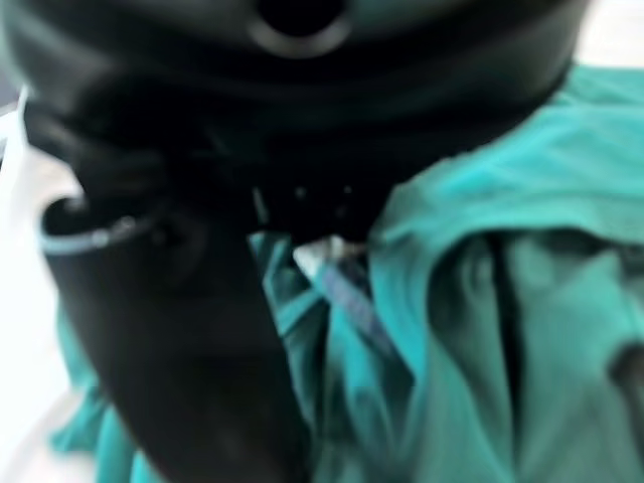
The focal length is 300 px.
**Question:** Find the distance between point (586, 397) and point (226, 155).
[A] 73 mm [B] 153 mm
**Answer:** B

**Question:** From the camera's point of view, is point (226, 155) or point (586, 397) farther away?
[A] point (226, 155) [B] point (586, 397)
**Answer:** B

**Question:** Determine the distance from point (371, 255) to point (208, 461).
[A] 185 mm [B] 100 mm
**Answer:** B

